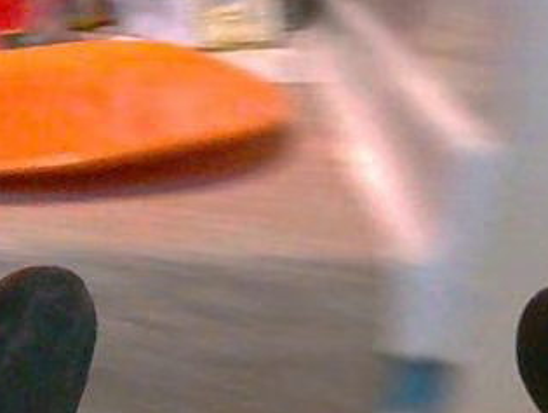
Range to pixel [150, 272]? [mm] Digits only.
203

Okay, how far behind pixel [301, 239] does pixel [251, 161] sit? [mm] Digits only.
60

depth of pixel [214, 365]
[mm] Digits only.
217

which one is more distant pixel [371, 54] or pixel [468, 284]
pixel [371, 54]

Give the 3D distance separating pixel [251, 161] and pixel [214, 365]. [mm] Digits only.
84

